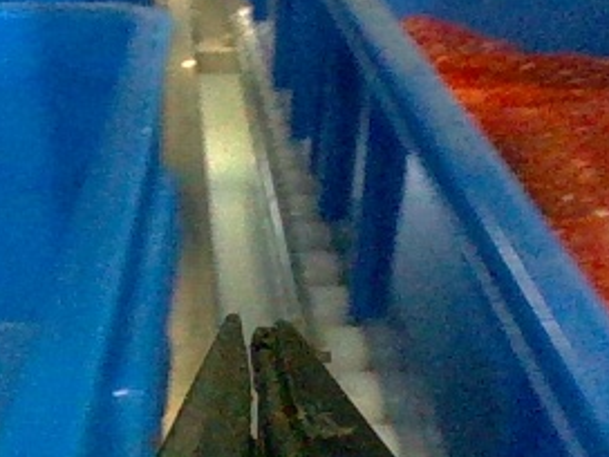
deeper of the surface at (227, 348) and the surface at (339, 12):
The surface at (339, 12).
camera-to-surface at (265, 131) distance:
71.7 cm.
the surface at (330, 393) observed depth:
8.7 cm.
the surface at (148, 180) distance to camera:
25.4 cm.
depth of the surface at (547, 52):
56.1 cm.
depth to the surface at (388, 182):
42.7 cm.
